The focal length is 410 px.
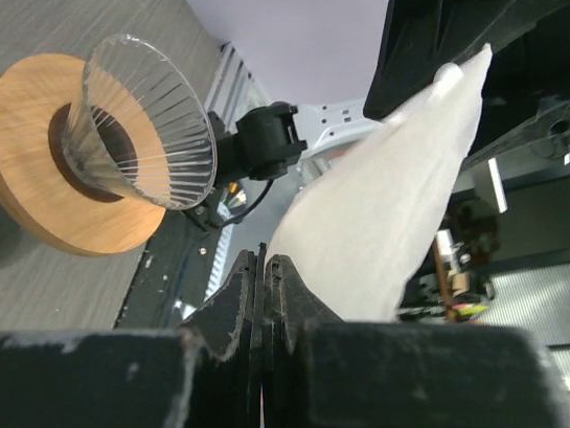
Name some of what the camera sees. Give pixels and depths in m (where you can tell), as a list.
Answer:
- tan wooden ring (27,180)
- filter (388,206): 0.147 m
- clear ribbed dripper (142,122)

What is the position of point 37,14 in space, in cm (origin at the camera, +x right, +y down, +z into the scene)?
(-24.6, -19.8, 39.3)

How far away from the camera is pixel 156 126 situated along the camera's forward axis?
265 mm

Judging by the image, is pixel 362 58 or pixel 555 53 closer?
pixel 555 53

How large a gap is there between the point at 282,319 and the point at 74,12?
0.487 metres

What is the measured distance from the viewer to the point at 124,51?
21.5cm

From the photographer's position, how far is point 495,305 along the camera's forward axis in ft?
13.454

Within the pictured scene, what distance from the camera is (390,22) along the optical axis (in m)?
0.192

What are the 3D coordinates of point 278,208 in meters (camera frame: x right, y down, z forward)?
(-0.012, -0.010, 0.776)

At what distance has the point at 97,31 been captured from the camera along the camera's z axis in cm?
46.3

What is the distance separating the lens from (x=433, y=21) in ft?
0.601

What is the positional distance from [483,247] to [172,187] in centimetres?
451.0

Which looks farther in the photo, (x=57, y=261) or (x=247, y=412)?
(x=57, y=261)

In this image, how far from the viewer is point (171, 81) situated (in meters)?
0.245

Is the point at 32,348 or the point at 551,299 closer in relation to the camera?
the point at 32,348

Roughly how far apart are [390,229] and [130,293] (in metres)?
0.335

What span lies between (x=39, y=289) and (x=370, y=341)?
362 millimetres

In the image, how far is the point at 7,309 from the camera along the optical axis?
0.301 metres
